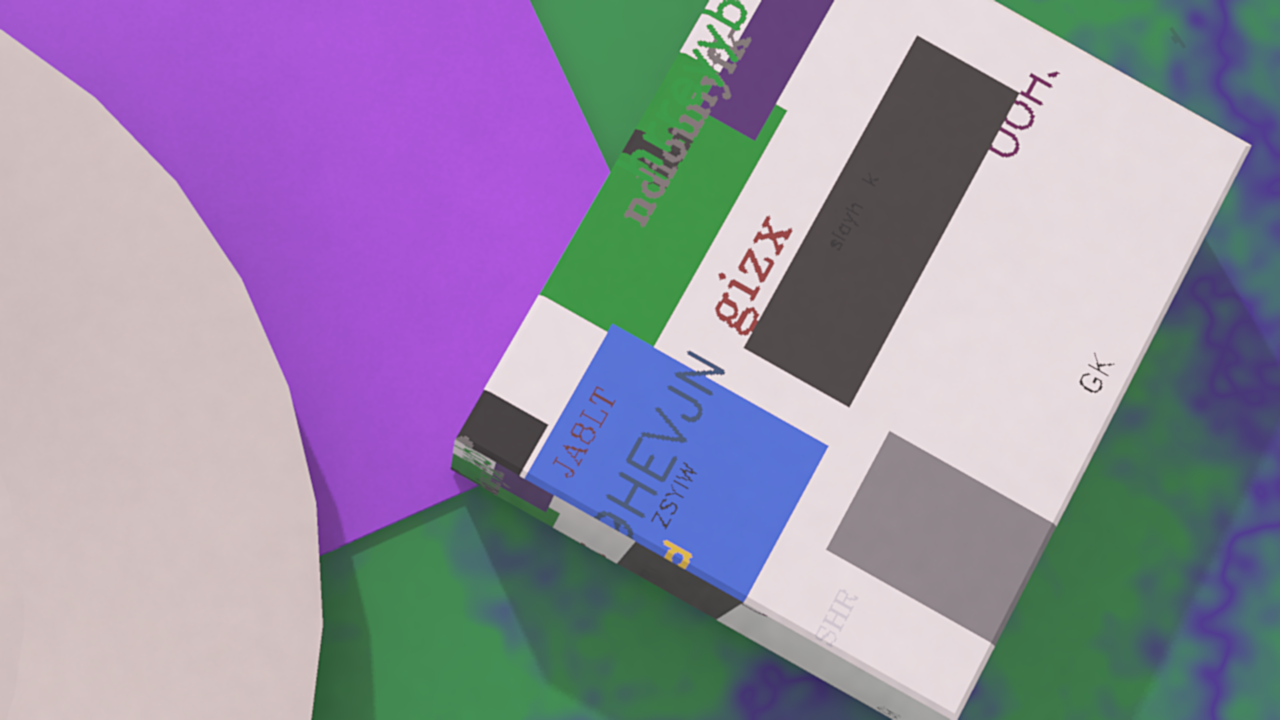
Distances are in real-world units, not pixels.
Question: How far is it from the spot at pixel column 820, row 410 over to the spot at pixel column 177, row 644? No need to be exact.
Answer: Approximately 4 inches.

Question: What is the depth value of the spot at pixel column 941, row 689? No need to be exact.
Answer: Approximately 12 inches.

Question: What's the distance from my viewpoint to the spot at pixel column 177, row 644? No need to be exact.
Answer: Approximately 13 inches.

